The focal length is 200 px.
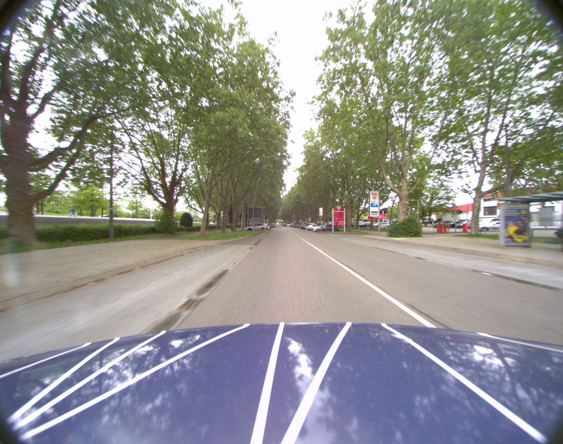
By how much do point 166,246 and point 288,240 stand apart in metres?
10.0

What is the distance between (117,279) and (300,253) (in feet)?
24.7

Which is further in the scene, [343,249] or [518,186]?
[518,186]

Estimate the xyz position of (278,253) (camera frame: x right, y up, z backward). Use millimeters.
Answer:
(-235, -1601, -10763)

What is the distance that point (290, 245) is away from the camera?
14266mm

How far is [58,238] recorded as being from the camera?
1293cm

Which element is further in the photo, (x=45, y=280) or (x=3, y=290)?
(x=45, y=280)

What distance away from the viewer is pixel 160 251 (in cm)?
1033

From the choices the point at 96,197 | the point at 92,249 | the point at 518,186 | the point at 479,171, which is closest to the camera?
the point at 92,249

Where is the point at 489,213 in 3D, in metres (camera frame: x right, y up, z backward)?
(52.42, 2.64, -50.03)

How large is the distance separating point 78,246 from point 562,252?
25.1m

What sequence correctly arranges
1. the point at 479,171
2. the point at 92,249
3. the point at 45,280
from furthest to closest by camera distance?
the point at 479,171, the point at 92,249, the point at 45,280

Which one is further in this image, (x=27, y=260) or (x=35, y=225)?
(x=35, y=225)

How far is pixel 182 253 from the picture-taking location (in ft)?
32.8

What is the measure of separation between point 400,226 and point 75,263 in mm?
21267

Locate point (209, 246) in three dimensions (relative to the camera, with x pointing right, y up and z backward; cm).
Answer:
(-482, -150, -1305)

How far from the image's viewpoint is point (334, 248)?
1236 centimetres

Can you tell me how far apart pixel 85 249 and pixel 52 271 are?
6368 millimetres

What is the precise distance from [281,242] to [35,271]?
42.3 feet

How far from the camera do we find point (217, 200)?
172 feet

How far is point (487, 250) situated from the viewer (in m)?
9.89

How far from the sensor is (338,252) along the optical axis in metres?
10.7

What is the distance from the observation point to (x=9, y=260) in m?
8.18
